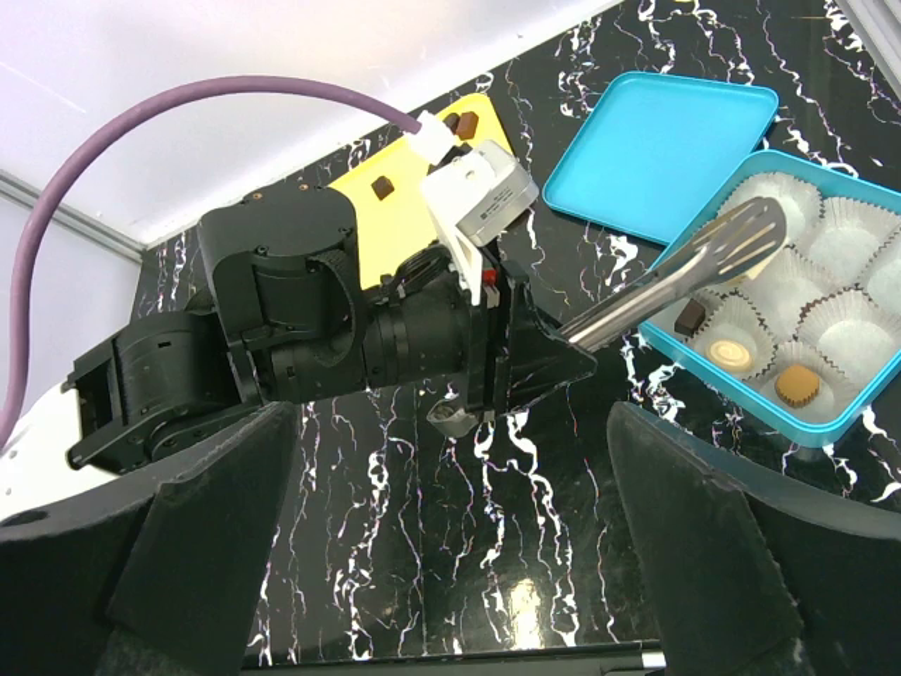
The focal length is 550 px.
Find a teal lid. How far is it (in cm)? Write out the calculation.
Pixel: (665, 140)
Opposite edges: (610, 227), (705, 80)
Apparent size = √((705 - 610)² + (227 - 80)²) = 175 px
True size ≈ 19.2 cm
Distance = focal length · true size / apparent size = 550 · 19.2 / 175 = 60.3 cm
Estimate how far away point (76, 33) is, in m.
0.697
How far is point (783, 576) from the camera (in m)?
0.070
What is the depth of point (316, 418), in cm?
67.3
